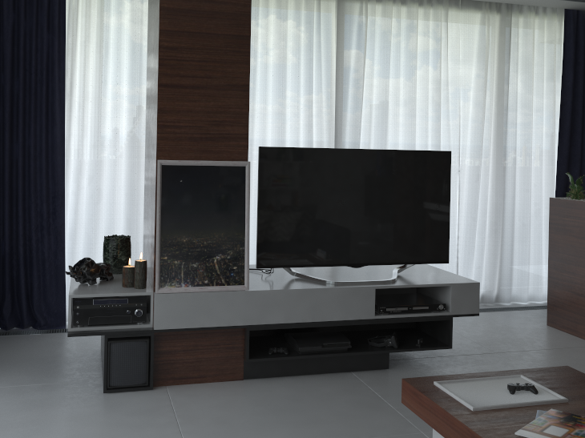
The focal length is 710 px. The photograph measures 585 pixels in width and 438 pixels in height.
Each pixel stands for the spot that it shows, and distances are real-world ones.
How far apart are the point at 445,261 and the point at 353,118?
1.64m

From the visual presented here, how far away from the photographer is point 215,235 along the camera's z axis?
3.85 meters

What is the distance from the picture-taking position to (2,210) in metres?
4.94

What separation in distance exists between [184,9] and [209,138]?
2.31 feet

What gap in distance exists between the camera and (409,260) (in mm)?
4375

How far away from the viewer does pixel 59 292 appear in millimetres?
5062

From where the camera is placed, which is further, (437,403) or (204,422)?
(204,422)

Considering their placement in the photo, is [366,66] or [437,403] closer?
[437,403]

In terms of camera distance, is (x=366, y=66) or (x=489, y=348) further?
(x=366, y=66)

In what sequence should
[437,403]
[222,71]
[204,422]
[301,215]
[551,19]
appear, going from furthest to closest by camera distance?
[551,19] → [301,215] → [222,71] → [204,422] → [437,403]

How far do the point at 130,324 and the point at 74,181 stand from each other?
5.53 feet

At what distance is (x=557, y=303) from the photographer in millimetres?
5269

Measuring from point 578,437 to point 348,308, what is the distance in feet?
5.99

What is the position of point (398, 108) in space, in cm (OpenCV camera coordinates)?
(86, -90, 568)

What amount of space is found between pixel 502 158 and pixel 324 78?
1.68m

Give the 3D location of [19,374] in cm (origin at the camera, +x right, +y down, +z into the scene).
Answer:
(-151, 85, 403)

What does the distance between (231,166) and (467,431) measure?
1.94m

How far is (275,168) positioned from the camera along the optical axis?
4086 millimetres

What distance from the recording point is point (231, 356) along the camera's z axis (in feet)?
13.0

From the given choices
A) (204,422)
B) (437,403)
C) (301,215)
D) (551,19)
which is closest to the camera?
(437,403)

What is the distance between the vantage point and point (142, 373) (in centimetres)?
379

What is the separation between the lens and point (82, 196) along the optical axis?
16.8 feet

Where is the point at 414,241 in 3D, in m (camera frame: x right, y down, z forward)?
(0.75, 0.14, 4.37)
